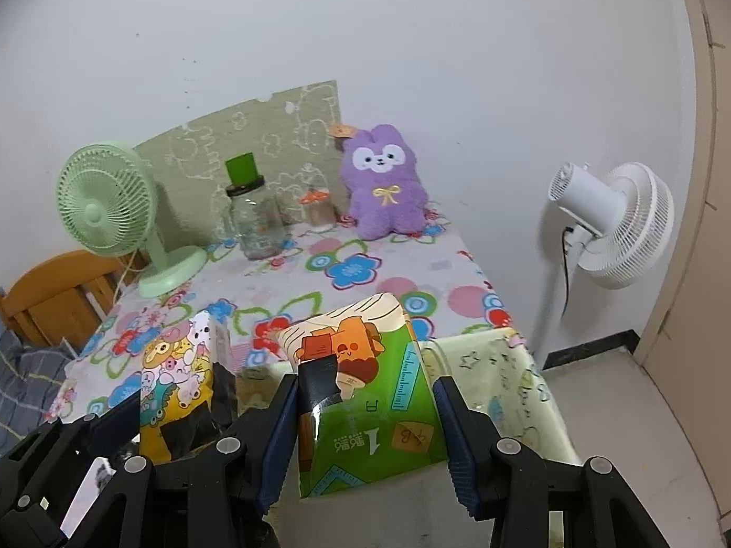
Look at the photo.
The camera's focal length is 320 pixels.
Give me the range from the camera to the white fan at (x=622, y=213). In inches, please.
Maybe 18in.

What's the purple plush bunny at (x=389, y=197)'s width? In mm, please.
That'd be about 120mm.

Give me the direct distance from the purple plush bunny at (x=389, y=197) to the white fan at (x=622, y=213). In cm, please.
Just about 46cm.

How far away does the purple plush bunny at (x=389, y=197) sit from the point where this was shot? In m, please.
About 0.51m.

